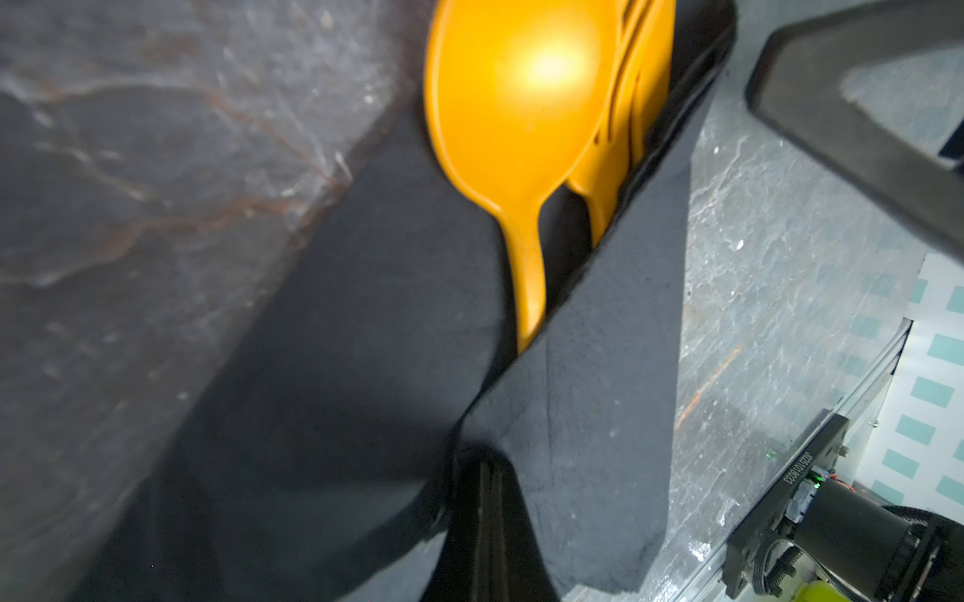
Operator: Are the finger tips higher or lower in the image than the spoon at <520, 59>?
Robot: lower
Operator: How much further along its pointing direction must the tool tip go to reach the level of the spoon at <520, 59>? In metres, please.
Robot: 0.010 metres
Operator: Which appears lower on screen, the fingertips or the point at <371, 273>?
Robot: the fingertips
